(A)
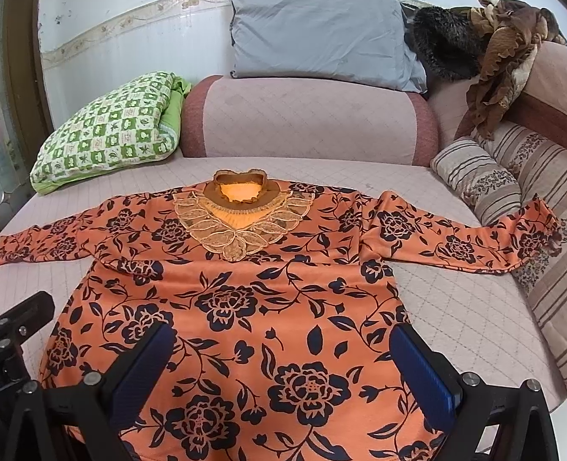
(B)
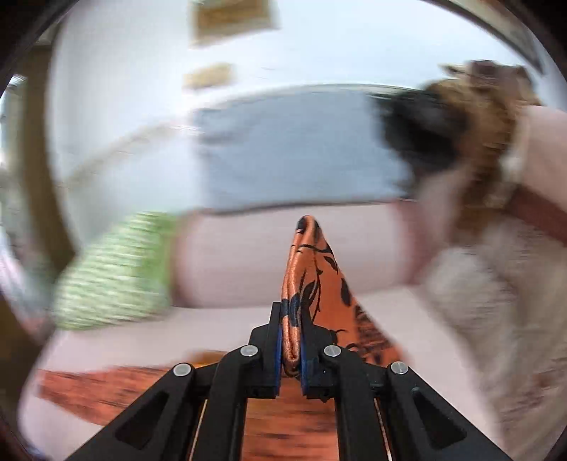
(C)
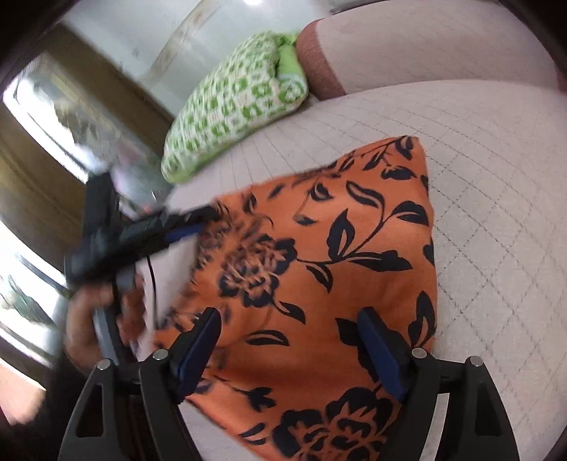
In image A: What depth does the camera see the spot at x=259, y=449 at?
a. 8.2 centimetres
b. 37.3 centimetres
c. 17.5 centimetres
c

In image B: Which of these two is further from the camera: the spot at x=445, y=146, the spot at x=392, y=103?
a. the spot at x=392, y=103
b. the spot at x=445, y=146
a

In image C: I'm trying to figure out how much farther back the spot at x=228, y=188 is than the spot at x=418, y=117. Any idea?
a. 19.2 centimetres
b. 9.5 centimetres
a

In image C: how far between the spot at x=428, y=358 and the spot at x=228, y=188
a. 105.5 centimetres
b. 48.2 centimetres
b

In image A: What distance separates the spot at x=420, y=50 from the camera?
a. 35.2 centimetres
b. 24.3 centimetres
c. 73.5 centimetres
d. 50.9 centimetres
c

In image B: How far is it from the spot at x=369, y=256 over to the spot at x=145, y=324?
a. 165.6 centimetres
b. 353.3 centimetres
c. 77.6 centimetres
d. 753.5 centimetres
c

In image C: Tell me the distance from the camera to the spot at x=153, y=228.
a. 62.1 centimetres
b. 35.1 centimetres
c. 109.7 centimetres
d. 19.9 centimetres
d

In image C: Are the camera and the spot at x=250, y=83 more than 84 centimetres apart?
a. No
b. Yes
a

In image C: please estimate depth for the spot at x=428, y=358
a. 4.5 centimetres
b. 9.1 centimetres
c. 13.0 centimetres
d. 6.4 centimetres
d

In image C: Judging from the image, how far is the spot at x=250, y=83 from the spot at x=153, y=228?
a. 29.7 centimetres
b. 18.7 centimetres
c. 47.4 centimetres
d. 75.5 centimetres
c

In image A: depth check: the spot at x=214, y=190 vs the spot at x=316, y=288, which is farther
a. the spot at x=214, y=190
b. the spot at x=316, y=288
a

